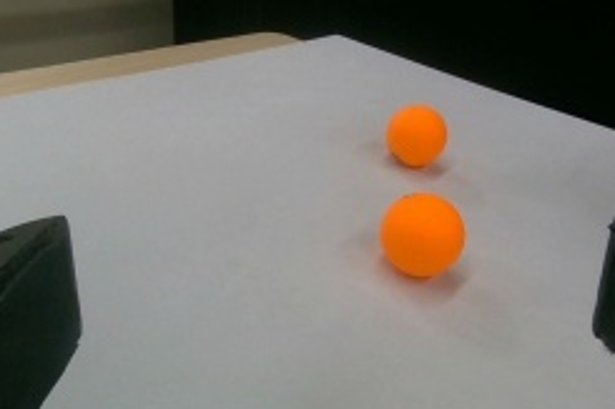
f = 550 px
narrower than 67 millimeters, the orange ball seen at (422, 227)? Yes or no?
yes

